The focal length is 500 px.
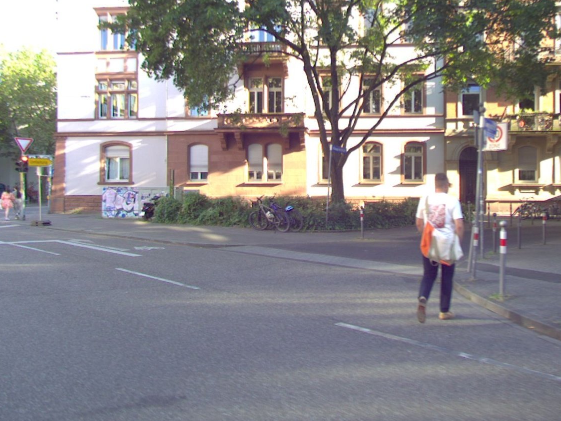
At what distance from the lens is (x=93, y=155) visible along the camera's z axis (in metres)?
31.4

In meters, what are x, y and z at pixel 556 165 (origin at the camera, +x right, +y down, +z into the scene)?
(15.43, -2.39, 26.69)

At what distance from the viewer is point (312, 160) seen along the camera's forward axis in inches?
1144

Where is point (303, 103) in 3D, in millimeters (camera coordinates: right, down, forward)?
(1332, -6059, 28852)

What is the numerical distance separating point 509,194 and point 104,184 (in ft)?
78.6

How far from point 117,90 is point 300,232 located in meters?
19.4

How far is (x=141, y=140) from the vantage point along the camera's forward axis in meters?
30.8

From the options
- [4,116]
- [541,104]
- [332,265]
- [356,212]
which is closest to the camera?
[332,265]

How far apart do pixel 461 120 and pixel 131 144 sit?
1954 centimetres

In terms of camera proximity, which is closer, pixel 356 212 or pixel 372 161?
pixel 356 212

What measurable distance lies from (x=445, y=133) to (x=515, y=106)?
13.8 feet

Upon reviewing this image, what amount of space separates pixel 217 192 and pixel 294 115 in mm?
7762

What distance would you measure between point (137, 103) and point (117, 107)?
700cm

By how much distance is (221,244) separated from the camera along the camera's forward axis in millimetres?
15154

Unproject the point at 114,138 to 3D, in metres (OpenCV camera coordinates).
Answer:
(-10.01, -4.30, 31.06)

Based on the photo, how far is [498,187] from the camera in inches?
1074

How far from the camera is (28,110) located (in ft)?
194

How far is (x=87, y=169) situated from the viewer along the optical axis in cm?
3147

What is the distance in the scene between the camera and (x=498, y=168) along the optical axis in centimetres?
2733

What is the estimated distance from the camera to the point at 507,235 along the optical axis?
6797 millimetres

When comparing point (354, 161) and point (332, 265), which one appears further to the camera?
point (354, 161)

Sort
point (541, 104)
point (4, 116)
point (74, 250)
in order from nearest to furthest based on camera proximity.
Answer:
1. point (74, 250)
2. point (541, 104)
3. point (4, 116)

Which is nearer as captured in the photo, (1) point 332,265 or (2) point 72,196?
(1) point 332,265
